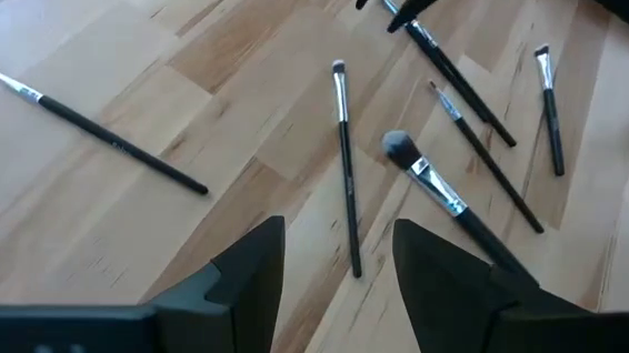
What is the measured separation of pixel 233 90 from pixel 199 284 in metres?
0.194

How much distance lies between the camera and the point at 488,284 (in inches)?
2.64

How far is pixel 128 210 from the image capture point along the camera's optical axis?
19.6cm

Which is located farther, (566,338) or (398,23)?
(398,23)

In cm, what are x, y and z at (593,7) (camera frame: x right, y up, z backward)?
(30.9, 18.8, -39.3)

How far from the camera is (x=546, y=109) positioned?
316 mm

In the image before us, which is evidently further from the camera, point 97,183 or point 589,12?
point 589,12

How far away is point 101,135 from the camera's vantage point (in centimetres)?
20.4

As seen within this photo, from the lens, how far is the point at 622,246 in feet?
0.942

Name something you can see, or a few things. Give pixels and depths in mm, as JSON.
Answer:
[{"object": "loose brushes", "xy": [353, 238], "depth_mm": 226}]

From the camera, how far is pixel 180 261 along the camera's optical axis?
0.640 ft

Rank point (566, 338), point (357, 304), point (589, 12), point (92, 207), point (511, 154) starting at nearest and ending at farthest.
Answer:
1. point (566, 338)
2. point (92, 207)
3. point (357, 304)
4. point (511, 154)
5. point (589, 12)

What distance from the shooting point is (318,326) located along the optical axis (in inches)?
8.01

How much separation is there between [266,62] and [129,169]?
0.378 feet

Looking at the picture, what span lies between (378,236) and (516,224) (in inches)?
4.46

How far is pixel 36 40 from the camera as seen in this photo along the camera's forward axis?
213 mm

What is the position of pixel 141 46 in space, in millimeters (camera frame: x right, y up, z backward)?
(-112, 85, -231)

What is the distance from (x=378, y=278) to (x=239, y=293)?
175 millimetres
